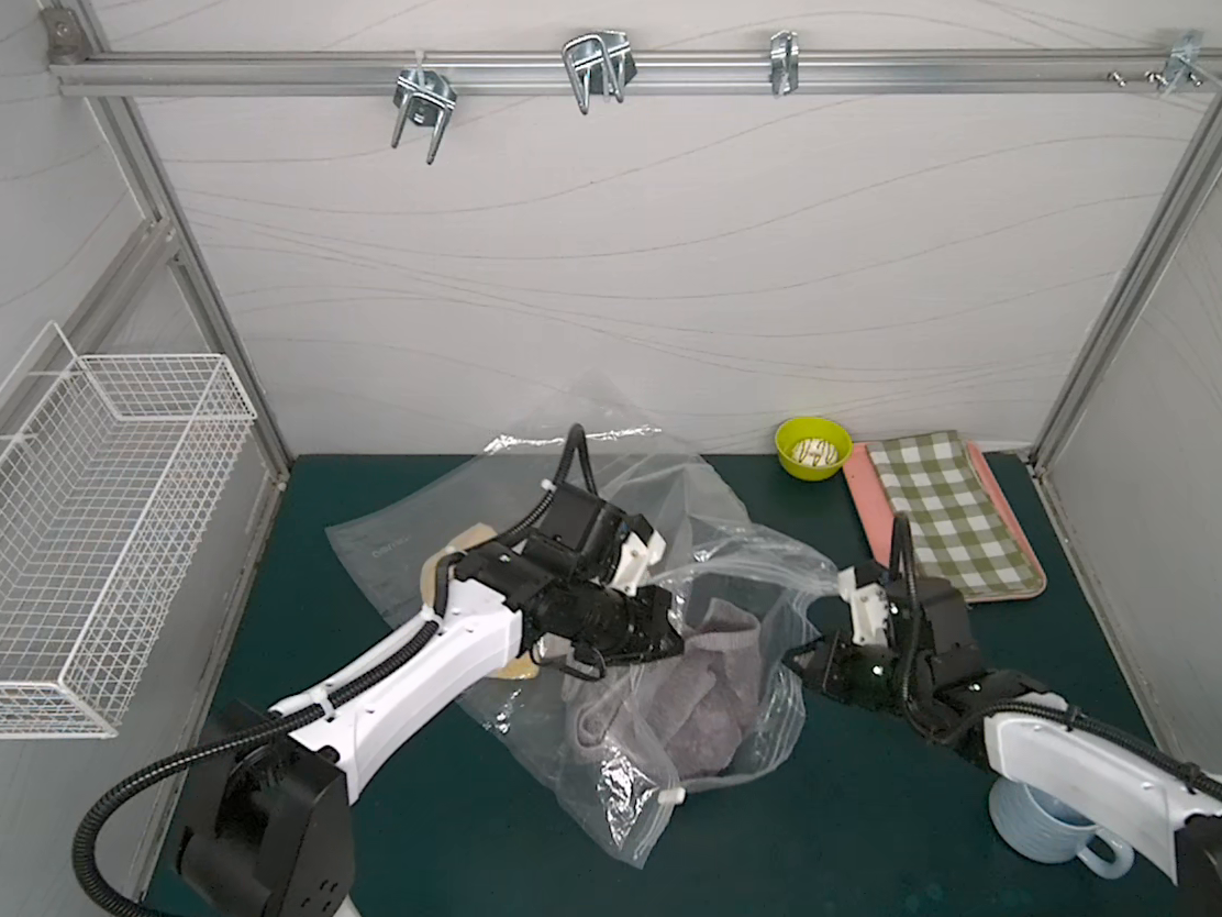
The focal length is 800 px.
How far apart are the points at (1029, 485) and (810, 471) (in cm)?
34.0
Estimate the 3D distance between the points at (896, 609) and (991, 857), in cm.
35.4
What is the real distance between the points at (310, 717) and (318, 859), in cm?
7.8
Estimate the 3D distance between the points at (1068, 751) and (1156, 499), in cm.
38.7
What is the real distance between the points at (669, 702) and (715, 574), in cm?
15.6
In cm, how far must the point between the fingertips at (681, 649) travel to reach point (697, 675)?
4.8
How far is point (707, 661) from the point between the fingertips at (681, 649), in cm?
5.3
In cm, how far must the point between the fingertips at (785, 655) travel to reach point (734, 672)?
6.0
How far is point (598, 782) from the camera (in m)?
0.806
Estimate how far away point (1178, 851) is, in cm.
46.0
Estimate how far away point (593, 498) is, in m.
0.670
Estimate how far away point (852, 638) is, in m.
0.805
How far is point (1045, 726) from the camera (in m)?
0.594
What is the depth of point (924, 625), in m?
0.698
